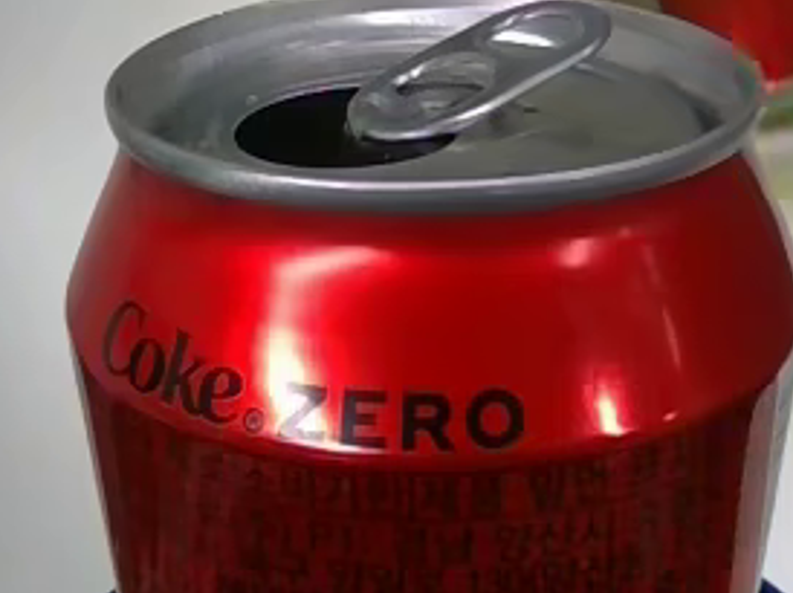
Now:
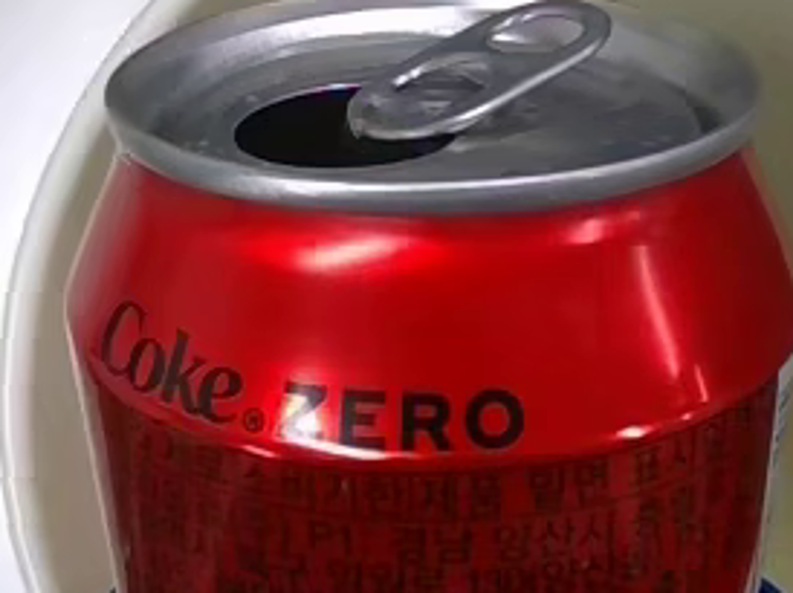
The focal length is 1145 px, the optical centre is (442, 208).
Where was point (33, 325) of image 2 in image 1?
out of view
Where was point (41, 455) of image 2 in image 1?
out of view
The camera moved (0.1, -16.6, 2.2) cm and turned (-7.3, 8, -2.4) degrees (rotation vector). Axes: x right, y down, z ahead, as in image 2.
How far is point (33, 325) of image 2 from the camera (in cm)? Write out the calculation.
In image 1: out of view, so can't triangulate
Estimated depth ~ 20.0 cm
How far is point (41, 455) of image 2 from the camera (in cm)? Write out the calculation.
In image 1: out of view, so can't triangulate
Estimated depth ~ 20.3 cm
